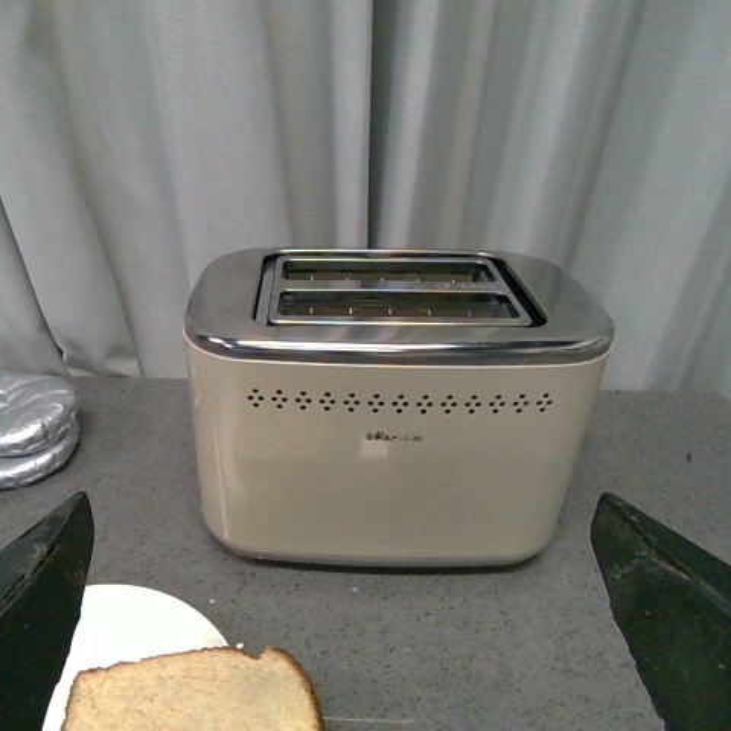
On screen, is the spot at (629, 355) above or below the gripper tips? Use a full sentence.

In the picture, the spot at (629, 355) is above the gripper tips.

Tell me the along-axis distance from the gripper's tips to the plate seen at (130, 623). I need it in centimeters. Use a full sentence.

The remaining forward travel before the fingers are even with the plate is 16.6 cm.

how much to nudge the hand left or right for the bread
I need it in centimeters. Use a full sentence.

Lining my fingers up with the bread takes a sideways move of 4.1 cm left.

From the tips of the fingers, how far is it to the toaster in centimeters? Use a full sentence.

The toaster sits 24.0 cm from the gripper's fingertips.

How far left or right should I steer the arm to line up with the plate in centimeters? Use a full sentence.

Centering the tool tip on the plate calls for a sideways translation of 10.0 cm left.

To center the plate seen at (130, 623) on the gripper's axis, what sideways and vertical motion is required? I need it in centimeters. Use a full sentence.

The in-plane displacement from the gripper axis to the plate seen at (130, 623) amounts to 10.0 cm left and 24.8 cm down.

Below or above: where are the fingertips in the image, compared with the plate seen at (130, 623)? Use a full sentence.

The fingertips appear above the plate seen at (130, 623) in the image.

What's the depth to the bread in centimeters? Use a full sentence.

The bread has a depth from the camera of 31.3 cm.

